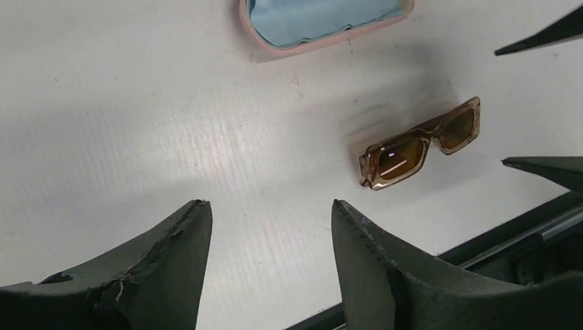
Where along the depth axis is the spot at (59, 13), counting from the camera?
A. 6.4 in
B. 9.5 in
B.

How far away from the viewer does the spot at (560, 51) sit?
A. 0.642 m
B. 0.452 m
B.

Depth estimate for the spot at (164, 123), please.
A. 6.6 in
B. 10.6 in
B.

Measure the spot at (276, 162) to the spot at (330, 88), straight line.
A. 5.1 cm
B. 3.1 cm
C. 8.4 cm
C.

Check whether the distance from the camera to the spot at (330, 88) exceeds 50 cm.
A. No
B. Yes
A.

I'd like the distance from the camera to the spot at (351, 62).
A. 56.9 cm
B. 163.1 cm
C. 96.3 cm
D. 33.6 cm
D.

